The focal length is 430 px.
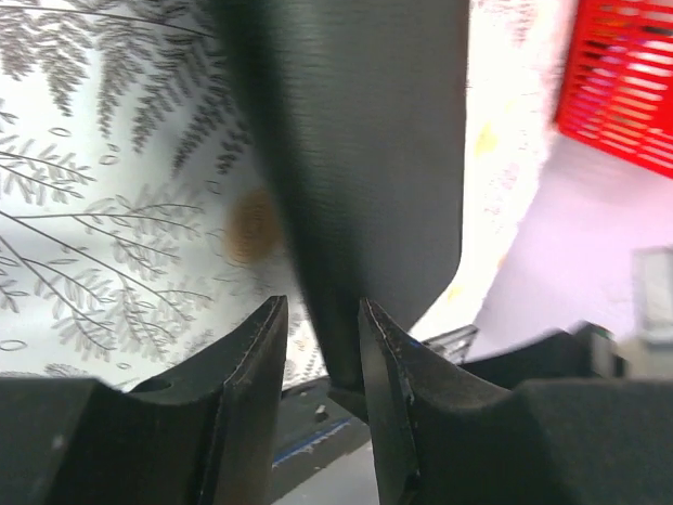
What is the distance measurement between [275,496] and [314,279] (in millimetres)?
292

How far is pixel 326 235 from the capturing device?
0.497 feet

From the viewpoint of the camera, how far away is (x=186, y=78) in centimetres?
14.7

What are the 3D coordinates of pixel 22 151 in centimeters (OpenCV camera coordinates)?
(-8.8, -2.8, 11.6)

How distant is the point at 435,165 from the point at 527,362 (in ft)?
0.302

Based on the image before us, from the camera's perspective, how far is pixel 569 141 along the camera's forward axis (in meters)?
0.729

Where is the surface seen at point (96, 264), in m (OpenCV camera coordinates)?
(-0.085, 0.004, 0.148)

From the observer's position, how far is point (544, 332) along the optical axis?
752 millimetres

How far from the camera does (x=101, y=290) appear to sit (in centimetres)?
15.3

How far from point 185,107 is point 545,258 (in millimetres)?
730

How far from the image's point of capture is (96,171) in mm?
135

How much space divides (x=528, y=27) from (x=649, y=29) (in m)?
0.158

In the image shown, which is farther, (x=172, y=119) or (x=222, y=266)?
(x=222, y=266)

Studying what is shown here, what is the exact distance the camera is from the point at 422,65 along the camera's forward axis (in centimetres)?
15.9

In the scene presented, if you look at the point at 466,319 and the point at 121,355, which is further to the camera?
the point at 466,319

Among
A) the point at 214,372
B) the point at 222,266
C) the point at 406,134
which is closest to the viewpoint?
the point at 214,372

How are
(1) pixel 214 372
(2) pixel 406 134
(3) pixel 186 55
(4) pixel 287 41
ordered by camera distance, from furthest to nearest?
1. (2) pixel 406 134
2. (3) pixel 186 55
3. (4) pixel 287 41
4. (1) pixel 214 372

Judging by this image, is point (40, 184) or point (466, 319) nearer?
point (40, 184)

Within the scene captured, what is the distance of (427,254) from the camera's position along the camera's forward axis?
21.5cm

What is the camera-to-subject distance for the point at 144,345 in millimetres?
180

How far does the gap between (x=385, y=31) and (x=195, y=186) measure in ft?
0.296

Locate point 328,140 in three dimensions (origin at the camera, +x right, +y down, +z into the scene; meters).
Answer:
(-0.002, -0.035, 0.133)

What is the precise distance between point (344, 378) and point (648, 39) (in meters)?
0.495
